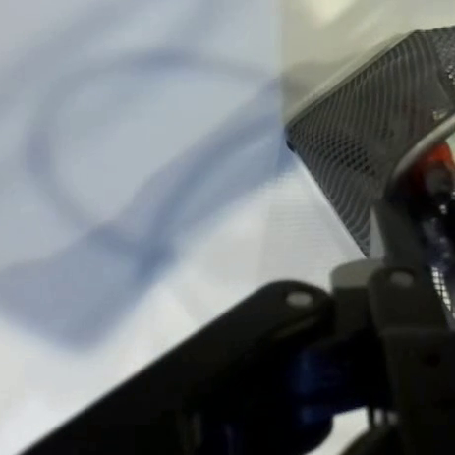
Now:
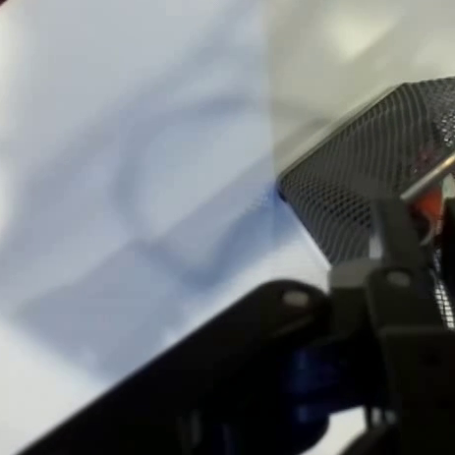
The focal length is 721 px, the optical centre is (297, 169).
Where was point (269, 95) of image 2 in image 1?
[262, 28]
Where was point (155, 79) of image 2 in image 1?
[143, 1]
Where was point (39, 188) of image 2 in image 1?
[14, 110]
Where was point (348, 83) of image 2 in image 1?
[343, 21]
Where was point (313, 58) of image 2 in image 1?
out of view
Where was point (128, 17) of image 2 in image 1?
out of view
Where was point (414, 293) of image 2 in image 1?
on the gripper
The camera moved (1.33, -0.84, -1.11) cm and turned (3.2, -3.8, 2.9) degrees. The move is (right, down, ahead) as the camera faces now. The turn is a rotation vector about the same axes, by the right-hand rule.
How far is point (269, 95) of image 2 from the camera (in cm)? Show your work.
Match in image 1: (262, 28)
Lens distortion: small
Corrected for the turn = (262, 28) rotated by (-3.2, 3.8, -2.9) degrees = (304, 70)
Parallax in x = 304 - 269 = 35 px
Pixels from centre = 304 - 297 = 7 px
Depth = (focal length * move right - pixels from centre * move ahead) / parallax = (721 * 1.33 - 7 * (-1.11)) / 35 = (958.93 - (-7.77)) / 35 = 966.7 / 35 = 27.6 cm
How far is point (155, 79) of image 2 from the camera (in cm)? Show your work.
Match in image 1: (143, 1)
Lens distortion: small
Corrected for the turn = (143, 1) rotated by (-3.2, 3.8, -2.9) degrees = (187, 51)
Parallax in x = 187 - 155 = 32 px
Pixels from centre = 187 - 297 = -110 px
Depth = (focal length * move right - pixels from centre * move ahead) / parallax = (721 * 1.33 - (-110) * (-1.11)) / 32 = (958.93 - 122.1) / 32 = 836.83 / 32 = 26.2 cm
